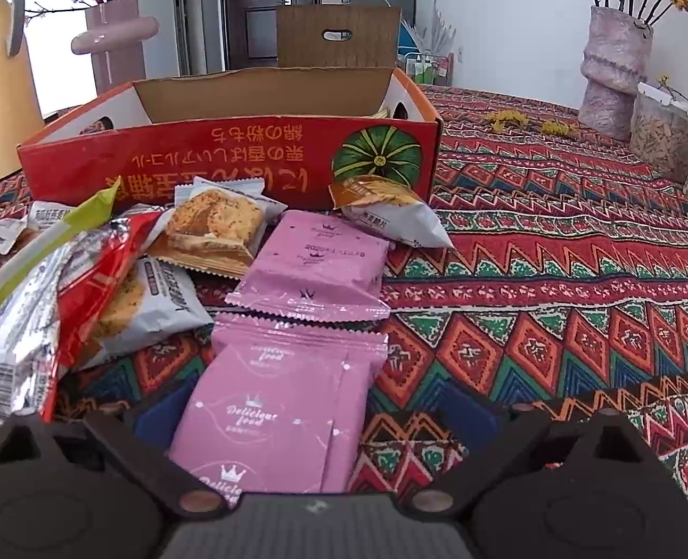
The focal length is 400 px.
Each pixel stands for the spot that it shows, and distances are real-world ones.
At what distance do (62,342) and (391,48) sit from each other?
4.093 feet

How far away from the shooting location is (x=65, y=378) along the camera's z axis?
148 mm

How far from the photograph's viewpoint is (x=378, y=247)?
0.210m

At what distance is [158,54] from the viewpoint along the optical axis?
2.526 metres

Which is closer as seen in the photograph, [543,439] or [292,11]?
[543,439]

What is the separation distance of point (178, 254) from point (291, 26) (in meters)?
1.193

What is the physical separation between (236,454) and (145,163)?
0.220 m

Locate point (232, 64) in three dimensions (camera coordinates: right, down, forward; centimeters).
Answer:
(-129.7, -262.0, 414.9)

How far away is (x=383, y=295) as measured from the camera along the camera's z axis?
20.6 cm

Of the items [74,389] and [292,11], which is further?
[292,11]

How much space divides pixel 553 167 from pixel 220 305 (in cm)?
36.5

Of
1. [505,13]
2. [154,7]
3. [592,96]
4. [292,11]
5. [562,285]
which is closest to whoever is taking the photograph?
[562,285]

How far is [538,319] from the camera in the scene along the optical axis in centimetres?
19.5

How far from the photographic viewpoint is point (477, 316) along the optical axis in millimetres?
196

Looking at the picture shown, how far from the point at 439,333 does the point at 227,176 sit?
0.170 meters

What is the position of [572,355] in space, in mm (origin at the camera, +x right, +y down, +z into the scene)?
(116, 37, 174)

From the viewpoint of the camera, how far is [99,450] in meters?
0.065

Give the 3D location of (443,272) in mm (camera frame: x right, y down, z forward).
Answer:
(57, -4, 223)

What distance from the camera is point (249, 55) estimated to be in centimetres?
414.3

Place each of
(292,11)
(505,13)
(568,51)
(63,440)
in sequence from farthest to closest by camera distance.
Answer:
(505,13), (292,11), (568,51), (63,440)

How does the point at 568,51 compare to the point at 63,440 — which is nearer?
the point at 63,440

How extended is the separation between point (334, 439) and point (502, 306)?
0.432 ft

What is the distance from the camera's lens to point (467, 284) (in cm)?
21.6
